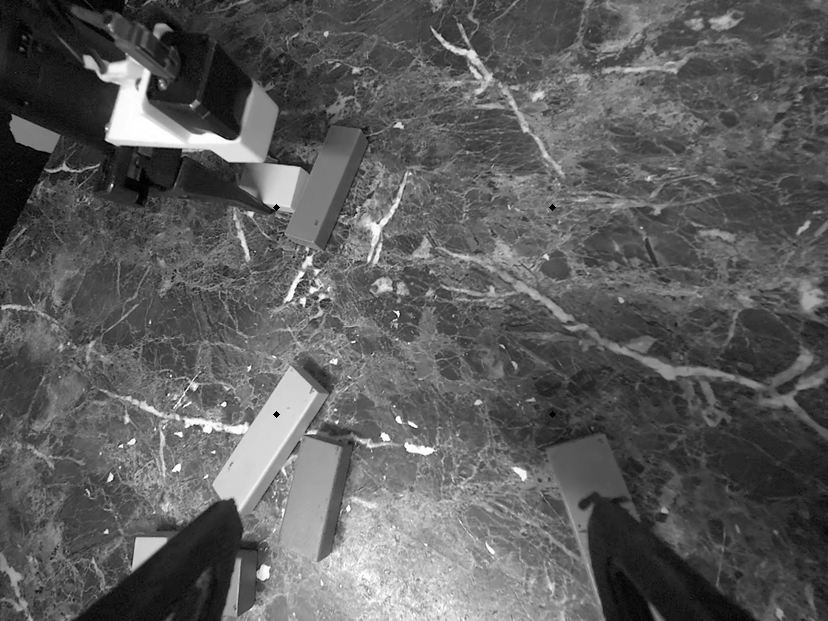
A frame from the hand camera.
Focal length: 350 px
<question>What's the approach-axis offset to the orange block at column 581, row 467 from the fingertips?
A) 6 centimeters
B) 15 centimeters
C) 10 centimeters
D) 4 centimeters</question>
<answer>A) 6 centimeters</answer>
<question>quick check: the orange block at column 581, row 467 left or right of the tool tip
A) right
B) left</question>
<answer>A) right</answer>
